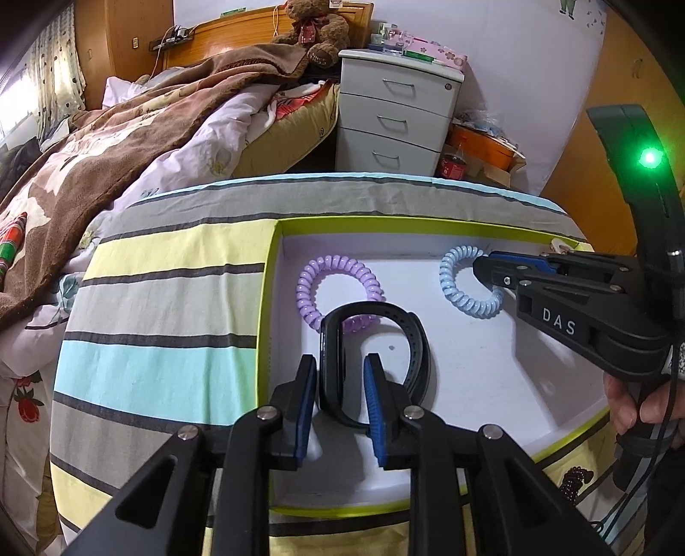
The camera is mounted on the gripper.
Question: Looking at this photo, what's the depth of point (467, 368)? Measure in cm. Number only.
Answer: 13.9

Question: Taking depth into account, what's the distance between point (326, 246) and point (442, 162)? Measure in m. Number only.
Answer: 0.969

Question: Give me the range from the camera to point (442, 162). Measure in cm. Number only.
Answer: 88.9

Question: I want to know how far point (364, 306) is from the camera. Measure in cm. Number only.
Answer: 13.3

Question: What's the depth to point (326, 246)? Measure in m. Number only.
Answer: 0.167

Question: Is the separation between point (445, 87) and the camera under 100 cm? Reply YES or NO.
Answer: YES

